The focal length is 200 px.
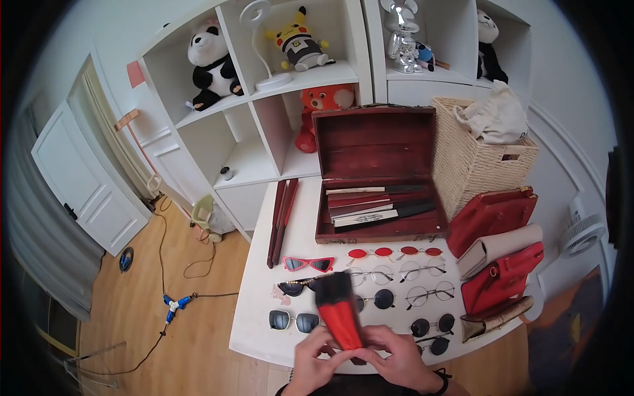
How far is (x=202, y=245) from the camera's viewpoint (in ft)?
5.156

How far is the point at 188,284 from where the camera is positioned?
1309mm

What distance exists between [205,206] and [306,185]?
1.107 meters

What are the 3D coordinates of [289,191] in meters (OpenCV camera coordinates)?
(-0.088, -0.022, 0.712)

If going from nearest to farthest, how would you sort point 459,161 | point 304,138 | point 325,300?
1. point 325,300
2. point 459,161
3. point 304,138

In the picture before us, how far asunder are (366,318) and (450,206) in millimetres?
402

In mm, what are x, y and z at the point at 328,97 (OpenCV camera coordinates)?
(50, -365, 670)

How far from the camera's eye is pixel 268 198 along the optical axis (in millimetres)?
701

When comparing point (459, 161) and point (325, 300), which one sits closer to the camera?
point (325, 300)

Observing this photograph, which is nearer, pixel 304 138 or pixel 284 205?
pixel 284 205

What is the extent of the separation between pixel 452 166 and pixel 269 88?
59.9 cm

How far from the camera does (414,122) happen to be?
63.2 centimetres

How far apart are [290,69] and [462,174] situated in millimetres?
713

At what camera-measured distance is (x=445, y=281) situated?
15.76 inches

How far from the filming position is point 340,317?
15.9 centimetres

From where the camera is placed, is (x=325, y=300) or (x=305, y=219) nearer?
(x=325, y=300)

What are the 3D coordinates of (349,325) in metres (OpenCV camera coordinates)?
(0.036, 0.130, 0.172)

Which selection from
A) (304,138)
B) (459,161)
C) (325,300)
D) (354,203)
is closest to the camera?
(325,300)

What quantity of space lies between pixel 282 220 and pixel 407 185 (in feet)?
1.391

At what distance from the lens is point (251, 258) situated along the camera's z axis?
56.6cm

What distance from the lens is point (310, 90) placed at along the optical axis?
688 millimetres

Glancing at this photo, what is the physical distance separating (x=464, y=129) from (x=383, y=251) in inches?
15.17

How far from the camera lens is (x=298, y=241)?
59.0 centimetres
